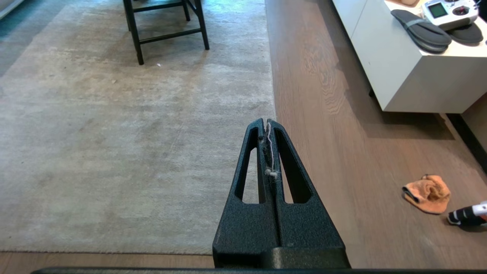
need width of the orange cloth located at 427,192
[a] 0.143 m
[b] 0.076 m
a

